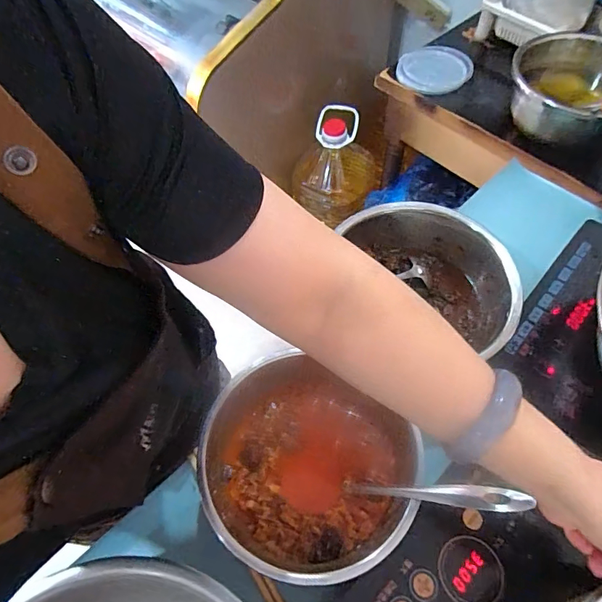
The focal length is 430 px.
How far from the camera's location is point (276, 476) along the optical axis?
1.666 feet

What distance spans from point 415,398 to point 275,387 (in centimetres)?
28.2

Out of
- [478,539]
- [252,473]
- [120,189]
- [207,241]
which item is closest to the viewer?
[120,189]

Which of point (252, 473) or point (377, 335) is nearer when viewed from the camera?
point (377, 335)

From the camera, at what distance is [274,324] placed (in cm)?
30.2

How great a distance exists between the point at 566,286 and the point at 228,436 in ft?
1.62

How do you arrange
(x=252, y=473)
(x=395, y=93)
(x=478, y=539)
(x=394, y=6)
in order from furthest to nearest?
(x=394, y=6) > (x=395, y=93) > (x=252, y=473) > (x=478, y=539)

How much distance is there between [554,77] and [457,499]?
0.91 metres

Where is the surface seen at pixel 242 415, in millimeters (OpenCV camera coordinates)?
(-73, 142, 541)

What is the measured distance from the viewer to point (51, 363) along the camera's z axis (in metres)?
0.22

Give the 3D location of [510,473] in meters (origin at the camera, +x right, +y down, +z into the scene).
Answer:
(0.148, 0.121, 0.306)

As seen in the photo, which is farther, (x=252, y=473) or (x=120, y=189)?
(x=252, y=473)

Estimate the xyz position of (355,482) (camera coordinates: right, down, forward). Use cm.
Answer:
(6.3, 21.1, 50.3)

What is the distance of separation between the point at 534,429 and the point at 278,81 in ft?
4.65

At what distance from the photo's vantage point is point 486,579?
1.386 ft

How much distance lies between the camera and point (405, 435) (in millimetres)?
527

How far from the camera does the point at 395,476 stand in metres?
0.51

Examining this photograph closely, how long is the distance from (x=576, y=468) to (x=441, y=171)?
0.94 meters

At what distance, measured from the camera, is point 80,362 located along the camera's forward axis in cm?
23.5

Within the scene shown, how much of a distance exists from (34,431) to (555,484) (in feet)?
1.04

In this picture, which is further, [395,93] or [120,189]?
[395,93]

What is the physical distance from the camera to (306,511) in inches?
19.20

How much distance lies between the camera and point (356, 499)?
0.49 metres
